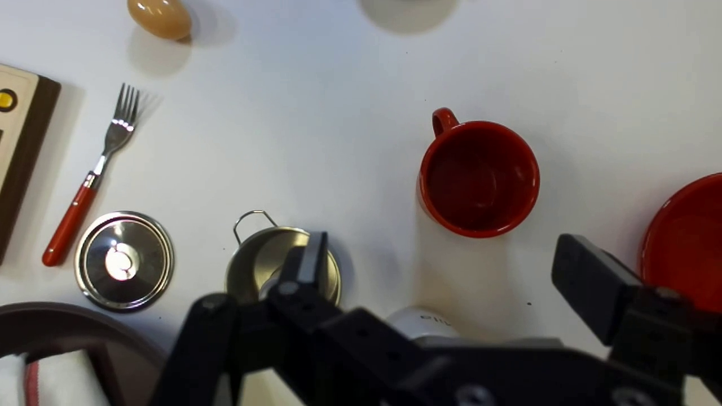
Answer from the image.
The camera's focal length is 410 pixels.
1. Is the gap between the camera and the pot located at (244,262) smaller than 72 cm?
yes
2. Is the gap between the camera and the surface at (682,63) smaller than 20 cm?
no
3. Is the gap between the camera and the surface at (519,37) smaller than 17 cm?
no
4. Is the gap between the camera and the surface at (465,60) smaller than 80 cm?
yes
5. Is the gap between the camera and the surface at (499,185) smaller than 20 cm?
no
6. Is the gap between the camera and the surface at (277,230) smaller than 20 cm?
no
